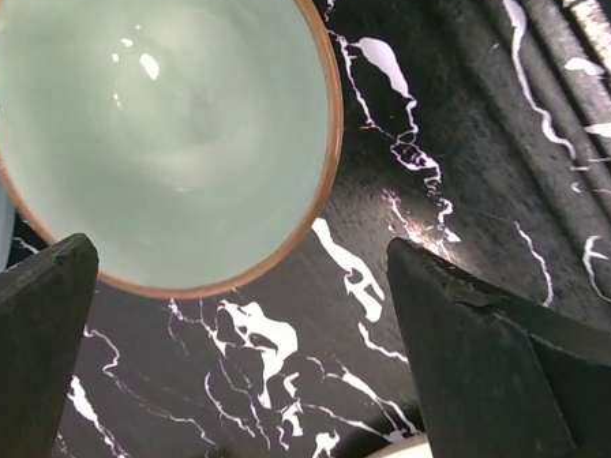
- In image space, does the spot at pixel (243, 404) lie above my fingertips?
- No
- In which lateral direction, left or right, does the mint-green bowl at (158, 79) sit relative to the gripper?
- Left
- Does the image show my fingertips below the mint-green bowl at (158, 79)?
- Yes
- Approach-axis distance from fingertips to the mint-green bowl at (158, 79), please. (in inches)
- About 2.6 inches
